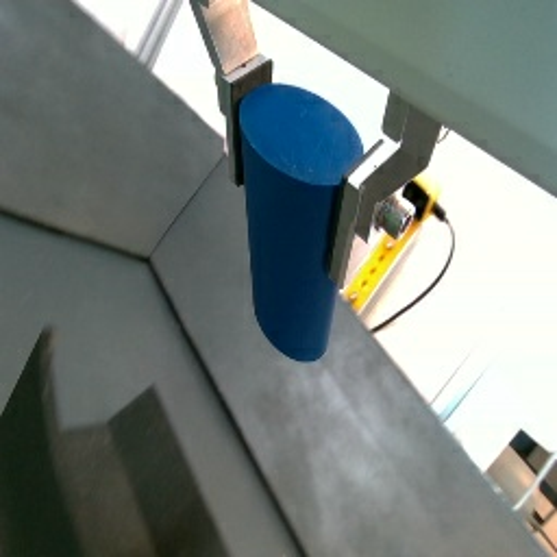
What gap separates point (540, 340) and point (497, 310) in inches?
2.24

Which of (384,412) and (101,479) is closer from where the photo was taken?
(101,479)

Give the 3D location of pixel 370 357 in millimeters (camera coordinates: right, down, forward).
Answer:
(127, 74, 437)

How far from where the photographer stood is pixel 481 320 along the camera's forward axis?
47.8cm

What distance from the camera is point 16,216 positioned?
35.0cm

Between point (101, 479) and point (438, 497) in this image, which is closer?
point (101, 479)

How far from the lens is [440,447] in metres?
0.39

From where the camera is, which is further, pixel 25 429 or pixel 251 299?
pixel 251 299

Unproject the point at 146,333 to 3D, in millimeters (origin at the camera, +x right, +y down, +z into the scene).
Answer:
(-142, 45, 385)

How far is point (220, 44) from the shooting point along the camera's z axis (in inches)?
4.88

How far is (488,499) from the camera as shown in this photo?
0.36m

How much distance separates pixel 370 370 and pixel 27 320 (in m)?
0.36

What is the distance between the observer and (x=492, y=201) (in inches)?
19.48

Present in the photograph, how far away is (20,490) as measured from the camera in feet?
0.58

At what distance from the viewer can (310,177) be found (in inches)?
4.44

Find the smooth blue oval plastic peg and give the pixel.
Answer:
[290,220]

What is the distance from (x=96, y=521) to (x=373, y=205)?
21.9cm

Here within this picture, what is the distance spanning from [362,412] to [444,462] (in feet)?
0.32
